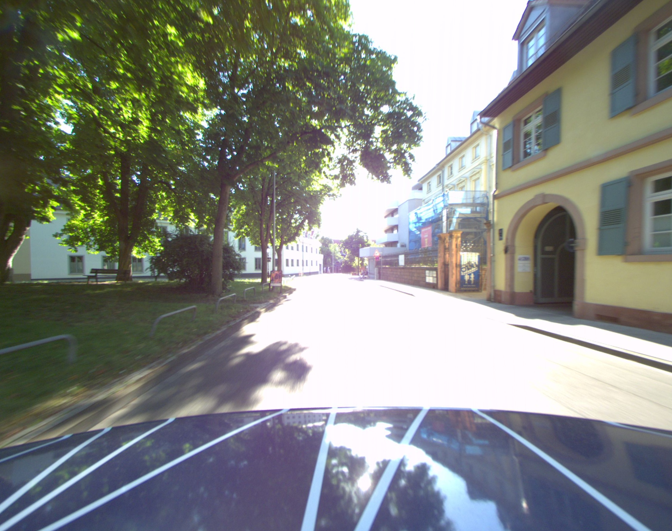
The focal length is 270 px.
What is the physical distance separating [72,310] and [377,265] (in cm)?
3033

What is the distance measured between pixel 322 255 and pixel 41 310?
204 ft

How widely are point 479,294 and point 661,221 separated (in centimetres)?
916

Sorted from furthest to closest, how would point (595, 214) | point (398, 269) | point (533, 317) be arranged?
point (398, 269) > point (533, 317) > point (595, 214)

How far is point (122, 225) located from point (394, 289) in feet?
65.1

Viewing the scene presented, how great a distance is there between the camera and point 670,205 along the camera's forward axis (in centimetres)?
606

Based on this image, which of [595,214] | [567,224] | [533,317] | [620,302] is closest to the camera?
[620,302]

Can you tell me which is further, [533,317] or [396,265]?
[396,265]

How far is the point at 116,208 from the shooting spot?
18.5 metres

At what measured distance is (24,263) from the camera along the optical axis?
2514 centimetres

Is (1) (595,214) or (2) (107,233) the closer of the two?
(1) (595,214)

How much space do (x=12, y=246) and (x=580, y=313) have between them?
1079 inches

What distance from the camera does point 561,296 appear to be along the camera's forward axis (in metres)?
10.7

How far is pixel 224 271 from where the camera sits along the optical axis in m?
13.3

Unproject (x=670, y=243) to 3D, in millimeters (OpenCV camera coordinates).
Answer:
(7464, -493, 6080)

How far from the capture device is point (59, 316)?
22.0 feet

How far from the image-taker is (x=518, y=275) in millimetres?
10581

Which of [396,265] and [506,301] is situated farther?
[396,265]

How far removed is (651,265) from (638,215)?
49.8 inches

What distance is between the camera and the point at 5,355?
4.13m

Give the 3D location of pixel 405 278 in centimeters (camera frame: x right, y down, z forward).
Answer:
(608, 119, 2373)

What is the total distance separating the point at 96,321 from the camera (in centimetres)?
670

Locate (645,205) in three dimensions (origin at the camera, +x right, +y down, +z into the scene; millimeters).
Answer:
(7334, -1409, 6465)
